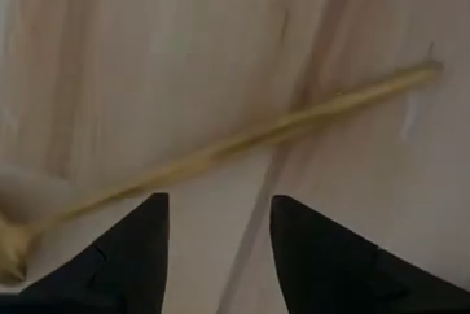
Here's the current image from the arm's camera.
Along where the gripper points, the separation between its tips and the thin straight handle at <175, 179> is 0.025 metres.
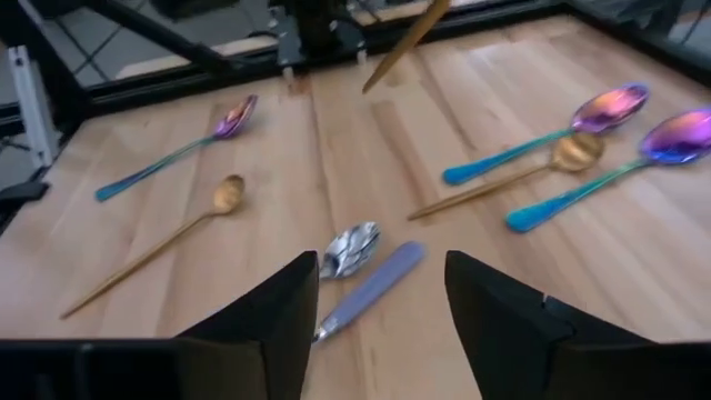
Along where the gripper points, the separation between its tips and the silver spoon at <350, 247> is 0.140 metres.
